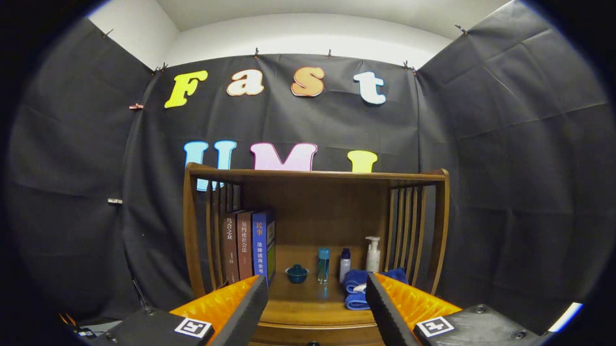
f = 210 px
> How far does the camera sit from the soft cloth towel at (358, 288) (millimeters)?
Roughly 439 mm.
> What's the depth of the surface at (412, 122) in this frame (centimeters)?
Roughly 114.2 cm from the viewpoint.
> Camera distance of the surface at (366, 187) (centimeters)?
That's 74.2 cm.
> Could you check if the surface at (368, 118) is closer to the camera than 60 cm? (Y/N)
N
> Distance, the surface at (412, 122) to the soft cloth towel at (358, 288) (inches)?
Roughly 43.3 in in a straight line.
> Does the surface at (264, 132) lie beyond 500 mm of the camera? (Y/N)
Y
